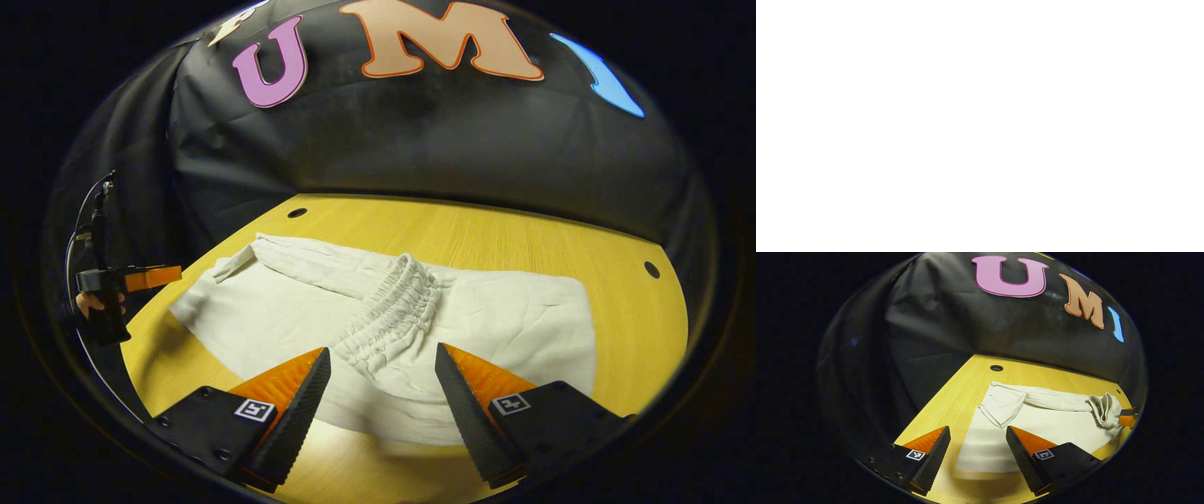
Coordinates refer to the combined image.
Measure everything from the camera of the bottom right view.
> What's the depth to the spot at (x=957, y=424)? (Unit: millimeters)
202 mm
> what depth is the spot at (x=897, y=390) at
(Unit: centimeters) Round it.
43 cm
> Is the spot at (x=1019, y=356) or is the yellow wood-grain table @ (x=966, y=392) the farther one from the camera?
the spot at (x=1019, y=356)
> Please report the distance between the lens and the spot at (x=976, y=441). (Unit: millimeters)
169 mm
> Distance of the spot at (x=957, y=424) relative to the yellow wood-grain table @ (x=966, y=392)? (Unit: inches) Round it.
4 in
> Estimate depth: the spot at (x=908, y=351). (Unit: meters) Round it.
0.45 m
